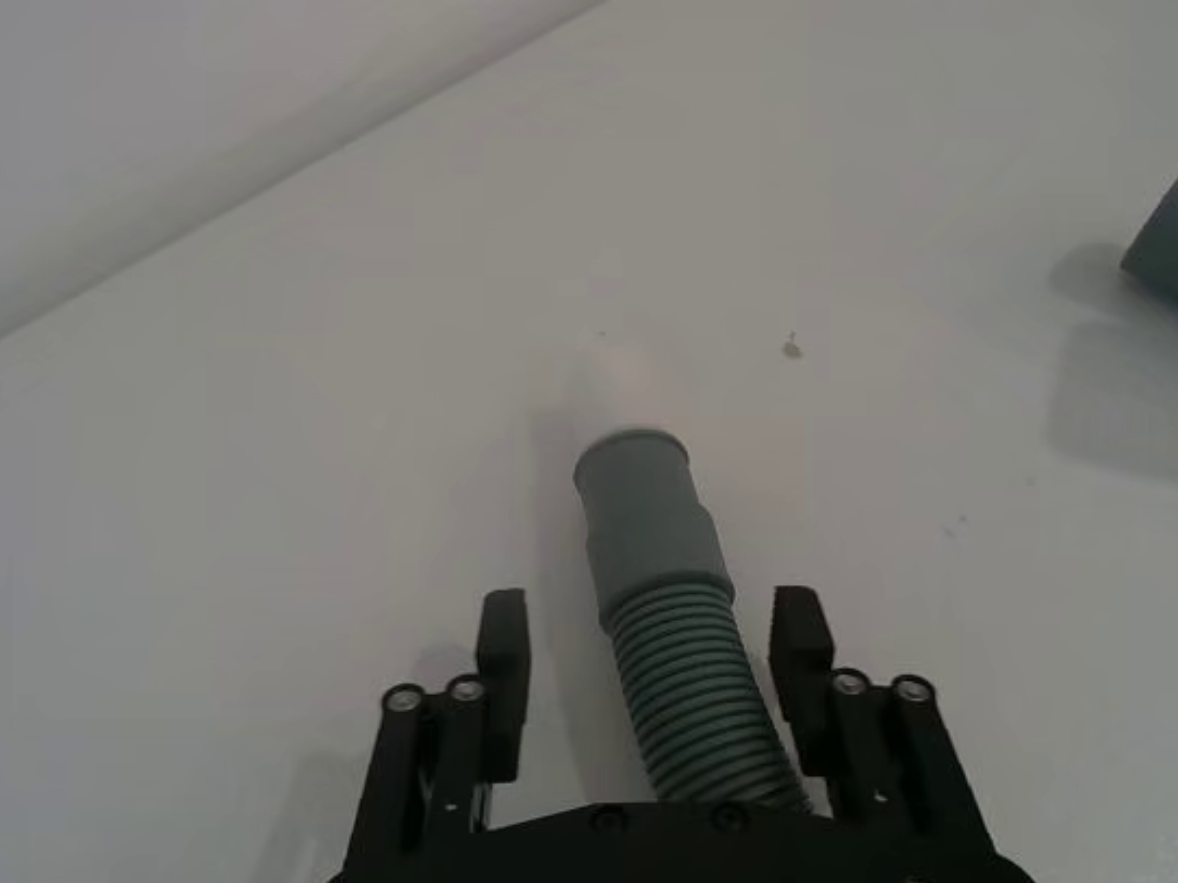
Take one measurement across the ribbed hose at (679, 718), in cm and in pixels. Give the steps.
Physical span ≈ 2.3 cm
Edges: (636, 736), (757, 688)
Span in the image = √((757 - 636)² + (736 - 688)²) = 130 px
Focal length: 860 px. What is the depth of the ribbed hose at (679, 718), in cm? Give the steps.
Depth = focal length × physical span / span in the image = 860 × 2.3 / 130 = 15.2 cm
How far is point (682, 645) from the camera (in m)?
0.152
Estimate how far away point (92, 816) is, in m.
0.145
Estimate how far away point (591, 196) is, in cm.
25.7
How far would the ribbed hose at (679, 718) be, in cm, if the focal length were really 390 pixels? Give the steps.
Depth = focal length × physical span / span in the image = 390 × 2.3 / 130 = 6.9 cm
